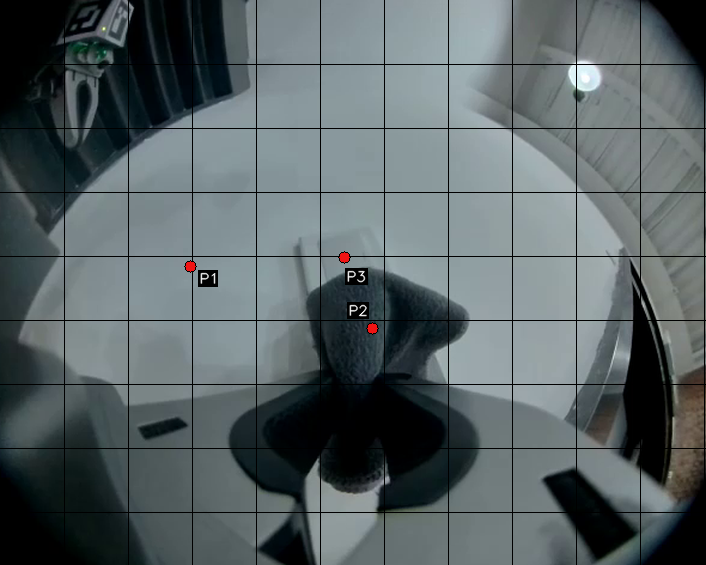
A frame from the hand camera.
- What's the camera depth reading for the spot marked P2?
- around 8.2 centimeters
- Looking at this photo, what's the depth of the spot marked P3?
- around 17.7 centimeters
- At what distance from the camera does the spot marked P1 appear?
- around 16.2 centimeters
